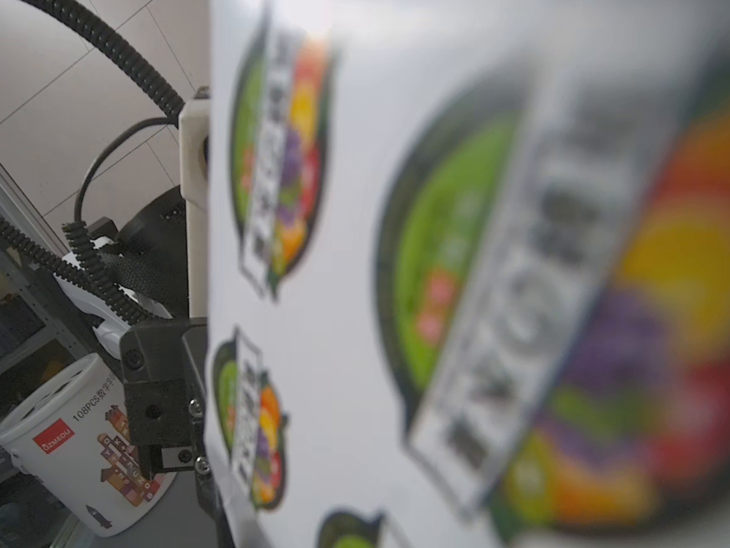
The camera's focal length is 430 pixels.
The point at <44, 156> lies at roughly 601 millimetres from the camera.
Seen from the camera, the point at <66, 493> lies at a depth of 561 millimetres.
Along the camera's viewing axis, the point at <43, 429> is 533 millimetres out.
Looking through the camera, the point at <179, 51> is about 595 millimetres away.
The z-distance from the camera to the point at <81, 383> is 566 millimetres.
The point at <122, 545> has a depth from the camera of 571 millimetres.
